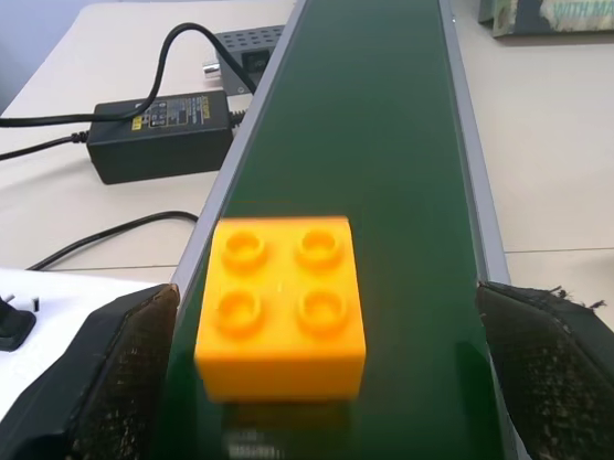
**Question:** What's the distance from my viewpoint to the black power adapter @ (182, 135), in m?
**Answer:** 0.266 m

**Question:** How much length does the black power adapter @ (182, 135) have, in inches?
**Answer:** 3.5 in

